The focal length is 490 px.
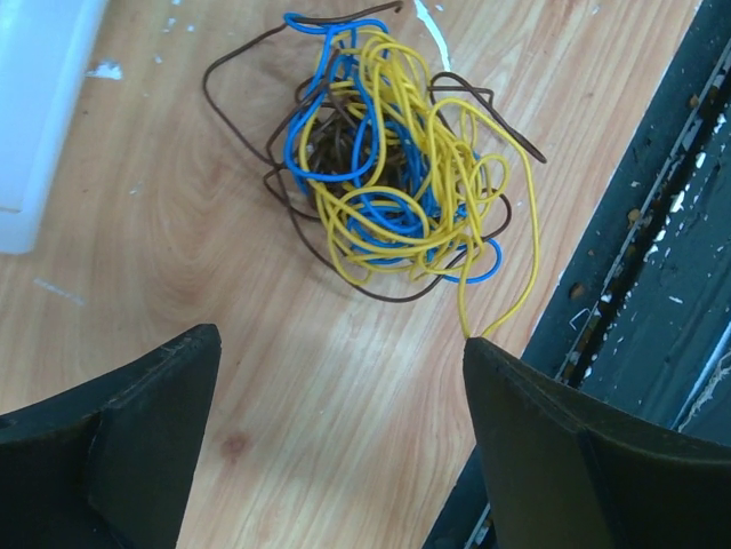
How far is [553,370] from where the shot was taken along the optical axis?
0.27 metres

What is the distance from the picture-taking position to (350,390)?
239 mm

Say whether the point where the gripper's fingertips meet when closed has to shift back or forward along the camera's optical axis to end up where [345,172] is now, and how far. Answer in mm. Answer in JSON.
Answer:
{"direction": "forward", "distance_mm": 46}

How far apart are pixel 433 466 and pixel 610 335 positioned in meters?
0.12

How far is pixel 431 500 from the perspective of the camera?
25.9 cm

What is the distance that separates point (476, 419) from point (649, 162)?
199 mm

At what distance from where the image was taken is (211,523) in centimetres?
23.7

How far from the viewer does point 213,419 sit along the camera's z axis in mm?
227

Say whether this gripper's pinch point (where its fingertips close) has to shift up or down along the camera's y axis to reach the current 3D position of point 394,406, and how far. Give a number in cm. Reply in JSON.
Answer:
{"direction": "down", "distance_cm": 4.5}

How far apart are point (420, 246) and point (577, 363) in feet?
0.45

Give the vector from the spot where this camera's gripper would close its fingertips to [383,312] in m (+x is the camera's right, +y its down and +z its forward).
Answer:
(0.016, -0.002, 0.086)

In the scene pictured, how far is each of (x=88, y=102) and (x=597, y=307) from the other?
263 millimetres

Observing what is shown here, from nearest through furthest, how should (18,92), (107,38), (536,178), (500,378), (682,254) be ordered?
(500,378) → (18,92) → (107,38) → (536,178) → (682,254)

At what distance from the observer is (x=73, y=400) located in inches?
3.35

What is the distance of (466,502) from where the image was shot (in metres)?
0.27

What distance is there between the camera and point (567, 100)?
23.4cm

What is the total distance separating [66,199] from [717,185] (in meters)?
0.31

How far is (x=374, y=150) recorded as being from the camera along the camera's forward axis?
18.8cm

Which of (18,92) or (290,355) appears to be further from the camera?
(290,355)

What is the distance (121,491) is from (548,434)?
0.248 feet

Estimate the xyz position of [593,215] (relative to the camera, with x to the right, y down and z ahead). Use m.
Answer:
(0.112, -0.029, 0.248)

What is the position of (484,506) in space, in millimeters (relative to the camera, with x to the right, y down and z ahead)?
(68, 133, 284)

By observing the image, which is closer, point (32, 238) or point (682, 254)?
point (32, 238)

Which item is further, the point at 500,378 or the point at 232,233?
the point at 232,233

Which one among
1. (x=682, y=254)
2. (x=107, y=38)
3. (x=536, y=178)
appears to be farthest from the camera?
(x=682, y=254)

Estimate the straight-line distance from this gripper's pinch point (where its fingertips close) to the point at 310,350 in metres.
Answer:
0.09

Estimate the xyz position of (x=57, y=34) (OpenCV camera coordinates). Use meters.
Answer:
(-0.101, -0.079, 0.157)
